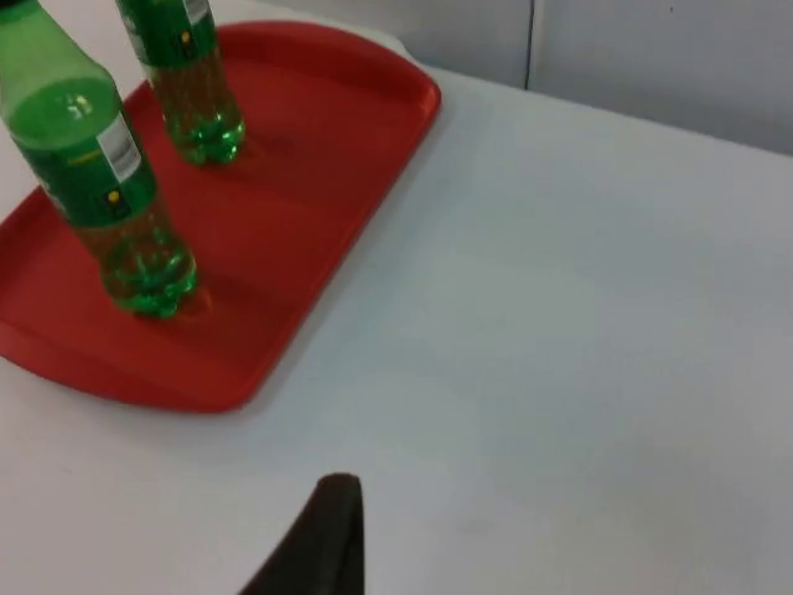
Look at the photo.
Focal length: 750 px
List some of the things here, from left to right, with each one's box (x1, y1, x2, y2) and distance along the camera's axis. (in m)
1. red tray: [0, 22, 440, 413], 0.647 m
2. green plastic bottle: [0, 0, 196, 316], 0.404 m
3. green plastic bottle: [116, 0, 245, 165], 0.525 m

